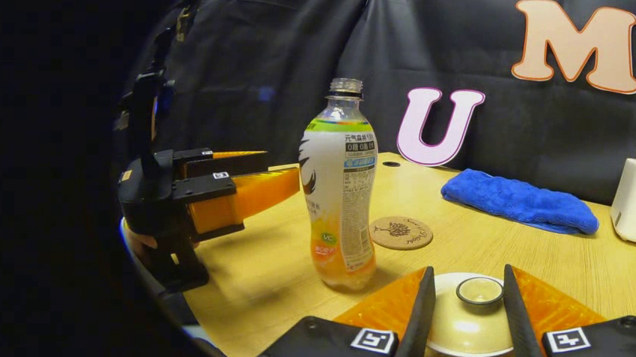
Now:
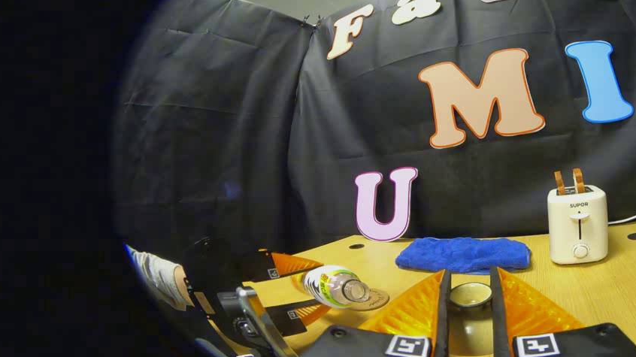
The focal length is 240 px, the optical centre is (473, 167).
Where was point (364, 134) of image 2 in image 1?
[433, 49]
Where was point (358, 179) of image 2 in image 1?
[413, 93]
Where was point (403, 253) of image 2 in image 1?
[452, 182]
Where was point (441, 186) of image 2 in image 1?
[506, 121]
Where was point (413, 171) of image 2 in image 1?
[479, 96]
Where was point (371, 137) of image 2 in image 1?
[440, 52]
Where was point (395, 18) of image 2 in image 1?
out of view
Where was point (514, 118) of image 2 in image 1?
[609, 73]
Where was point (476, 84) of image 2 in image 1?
[578, 28]
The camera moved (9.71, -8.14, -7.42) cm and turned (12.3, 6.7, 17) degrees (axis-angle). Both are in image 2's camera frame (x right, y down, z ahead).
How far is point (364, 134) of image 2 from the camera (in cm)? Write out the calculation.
Same point in image 1: (433, 49)
Lens distortion: too large to triangulate
Depth ≈ 83.9 cm
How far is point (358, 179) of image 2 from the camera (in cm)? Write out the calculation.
Same point in image 1: (413, 93)
Lens distortion: too large to triangulate
Depth ≈ 82.8 cm
